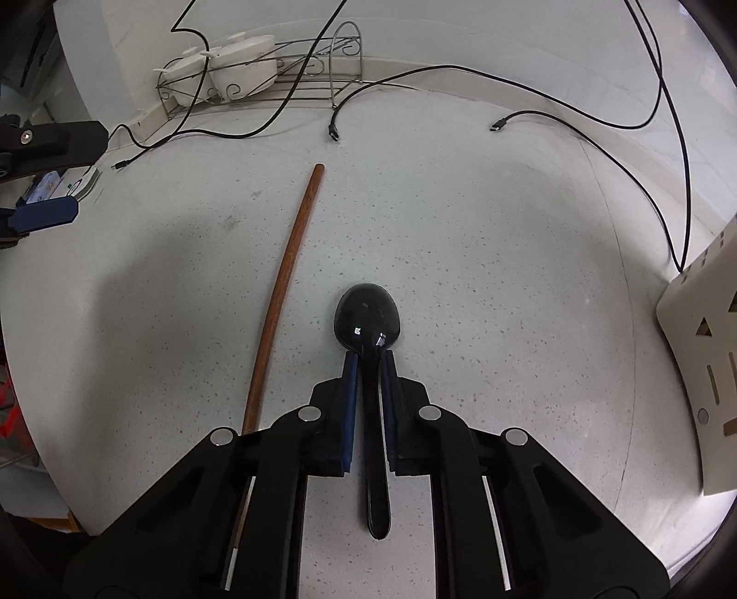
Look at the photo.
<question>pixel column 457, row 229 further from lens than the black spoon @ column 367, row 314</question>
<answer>yes</answer>
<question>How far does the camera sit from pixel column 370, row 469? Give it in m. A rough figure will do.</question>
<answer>Somewhere near 0.10 meters.</answer>
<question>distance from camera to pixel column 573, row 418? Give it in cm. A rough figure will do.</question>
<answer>Estimated at 11 centimeters.</answer>
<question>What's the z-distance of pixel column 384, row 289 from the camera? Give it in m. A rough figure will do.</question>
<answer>Approximately 0.15 meters.</answer>
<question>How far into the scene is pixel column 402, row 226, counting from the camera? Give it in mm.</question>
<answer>Its depth is about 174 millimeters.</answer>
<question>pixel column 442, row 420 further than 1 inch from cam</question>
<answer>yes</answer>
